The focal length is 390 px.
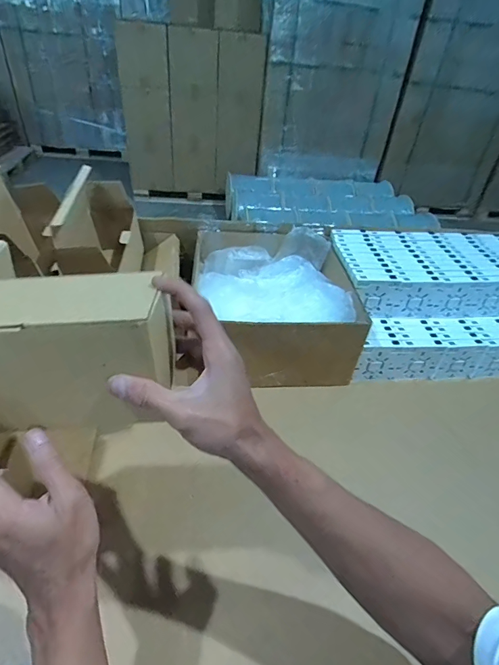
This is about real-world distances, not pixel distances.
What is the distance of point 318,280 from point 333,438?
0.33 metres

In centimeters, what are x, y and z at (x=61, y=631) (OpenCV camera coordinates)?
(-13.2, 21.1, 27.1)

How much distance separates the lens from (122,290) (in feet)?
1.16

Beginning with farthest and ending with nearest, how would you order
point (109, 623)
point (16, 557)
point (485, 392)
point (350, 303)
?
point (485, 392), point (350, 303), point (109, 623), point (16, 557)

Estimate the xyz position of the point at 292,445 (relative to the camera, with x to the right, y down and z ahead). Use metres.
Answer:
(0.073, 0.192, 0.656)

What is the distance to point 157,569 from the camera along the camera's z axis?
0.46 metres

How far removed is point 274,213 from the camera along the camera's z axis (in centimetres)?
280.3

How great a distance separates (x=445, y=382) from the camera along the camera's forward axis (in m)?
0.79

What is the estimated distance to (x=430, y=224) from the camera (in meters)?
2.52

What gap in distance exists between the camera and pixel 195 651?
403 mm

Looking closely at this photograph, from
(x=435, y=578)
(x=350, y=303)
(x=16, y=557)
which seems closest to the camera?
(x=16, y=557)

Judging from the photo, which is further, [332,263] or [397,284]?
[332,263]

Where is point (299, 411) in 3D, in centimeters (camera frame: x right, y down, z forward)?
(8.6, 13.5, 65.8)

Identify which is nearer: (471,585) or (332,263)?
(471,585)

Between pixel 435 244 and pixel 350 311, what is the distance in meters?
0.33

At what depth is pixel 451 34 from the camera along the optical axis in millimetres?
2164

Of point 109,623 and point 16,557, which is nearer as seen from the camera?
point 16,557

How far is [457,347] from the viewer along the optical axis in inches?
28.72

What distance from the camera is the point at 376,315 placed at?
77.5cm

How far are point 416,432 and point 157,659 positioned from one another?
56.1cm

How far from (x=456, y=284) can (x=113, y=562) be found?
739mm

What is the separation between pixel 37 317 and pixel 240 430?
21.5 cm

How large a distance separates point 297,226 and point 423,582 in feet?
2.31
